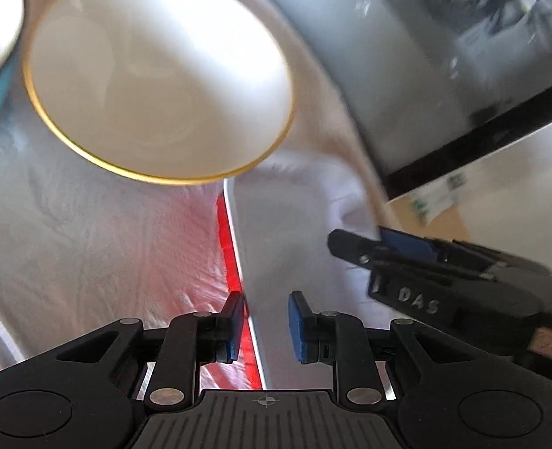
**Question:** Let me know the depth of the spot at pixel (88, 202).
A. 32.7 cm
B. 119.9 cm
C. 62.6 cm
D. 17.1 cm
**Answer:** D

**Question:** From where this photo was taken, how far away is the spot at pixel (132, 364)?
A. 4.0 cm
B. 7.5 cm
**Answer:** B

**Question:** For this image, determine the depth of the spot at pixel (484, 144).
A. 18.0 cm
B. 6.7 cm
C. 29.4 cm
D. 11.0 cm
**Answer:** A

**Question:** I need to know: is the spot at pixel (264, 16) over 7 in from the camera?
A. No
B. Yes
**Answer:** B

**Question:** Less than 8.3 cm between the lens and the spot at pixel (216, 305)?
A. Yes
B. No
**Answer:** B

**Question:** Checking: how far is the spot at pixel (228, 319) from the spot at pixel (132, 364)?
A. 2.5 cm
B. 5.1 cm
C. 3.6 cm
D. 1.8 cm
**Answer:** C

